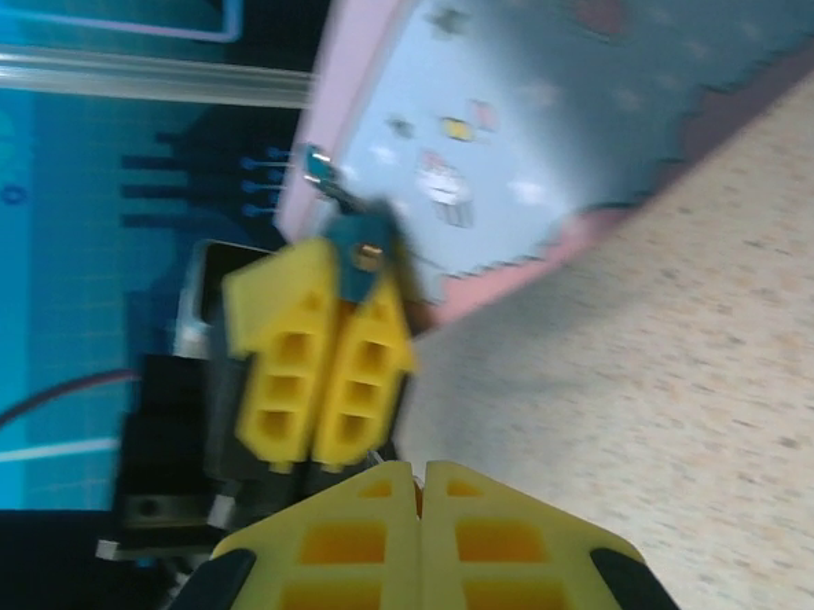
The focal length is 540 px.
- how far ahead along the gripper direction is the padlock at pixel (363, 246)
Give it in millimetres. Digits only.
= 68
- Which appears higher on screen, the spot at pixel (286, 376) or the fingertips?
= the spot at pixel (286, 376)
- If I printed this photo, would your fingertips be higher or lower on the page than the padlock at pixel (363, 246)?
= lower
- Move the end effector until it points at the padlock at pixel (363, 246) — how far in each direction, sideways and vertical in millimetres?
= left: 15 / up: 18
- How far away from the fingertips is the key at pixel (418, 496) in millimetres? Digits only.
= 17
